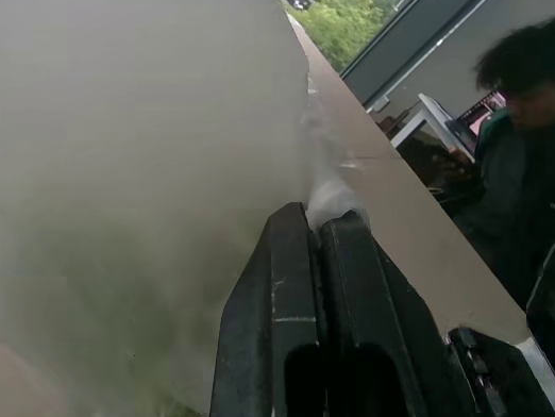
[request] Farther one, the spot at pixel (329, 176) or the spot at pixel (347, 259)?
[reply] the spot at pixel (329, 176)
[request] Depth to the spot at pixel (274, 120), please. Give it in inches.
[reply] approx. 3.7 inches
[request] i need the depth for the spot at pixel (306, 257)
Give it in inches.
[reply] approx. 2.8 inches
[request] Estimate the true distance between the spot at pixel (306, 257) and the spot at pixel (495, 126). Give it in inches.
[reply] approx. 44.3 inches
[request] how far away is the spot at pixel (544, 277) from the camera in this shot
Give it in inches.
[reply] approx. 5.5 inches
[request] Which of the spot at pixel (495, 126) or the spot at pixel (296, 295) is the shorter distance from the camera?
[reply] the spot at pixel (296, 295)
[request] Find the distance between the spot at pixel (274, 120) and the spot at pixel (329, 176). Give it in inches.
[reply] approx. 0.7 inches
